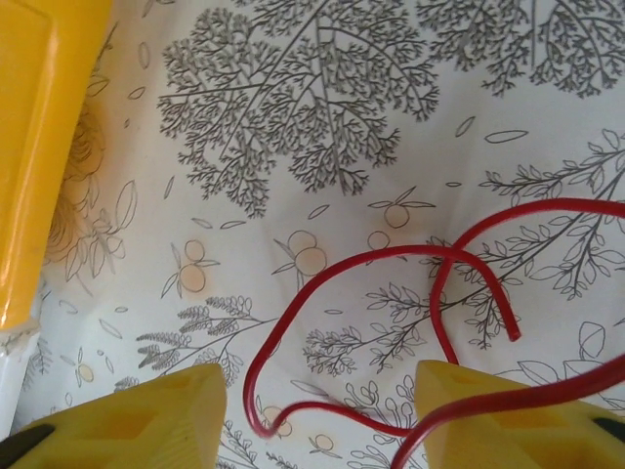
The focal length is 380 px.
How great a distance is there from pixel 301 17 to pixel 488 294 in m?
0.089

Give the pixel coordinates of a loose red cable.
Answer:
(391,251)

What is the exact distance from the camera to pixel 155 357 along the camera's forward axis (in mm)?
157

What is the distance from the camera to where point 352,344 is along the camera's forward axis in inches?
4.80

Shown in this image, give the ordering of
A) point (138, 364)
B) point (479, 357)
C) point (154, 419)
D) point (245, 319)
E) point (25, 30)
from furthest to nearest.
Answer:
1. point (138, 364)
2. point (245, 319)
3. point (479, 357)
4. point (25, 30)
5. point (154, 419)

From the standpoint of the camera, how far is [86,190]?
145 mm

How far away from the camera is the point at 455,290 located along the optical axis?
105mm

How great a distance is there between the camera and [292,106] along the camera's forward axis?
0.353ft

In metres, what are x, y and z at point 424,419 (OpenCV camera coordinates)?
(0.025, 0.042, 0.086)

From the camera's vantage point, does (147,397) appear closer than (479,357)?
Yes

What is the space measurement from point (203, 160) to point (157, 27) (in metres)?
0.042

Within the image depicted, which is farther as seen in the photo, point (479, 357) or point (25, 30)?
point (479, 357)

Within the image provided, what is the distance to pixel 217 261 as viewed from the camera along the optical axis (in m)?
0.132

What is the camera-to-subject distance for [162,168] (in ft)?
0.424

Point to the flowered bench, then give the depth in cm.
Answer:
[293,117], 10.8 cm

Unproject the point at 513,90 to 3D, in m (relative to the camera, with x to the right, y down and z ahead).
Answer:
(0.046, -0.033, 0.088)

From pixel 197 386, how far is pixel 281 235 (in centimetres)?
5.5

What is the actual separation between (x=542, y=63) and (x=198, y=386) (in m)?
0.102

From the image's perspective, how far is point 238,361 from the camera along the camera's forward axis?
141 mm
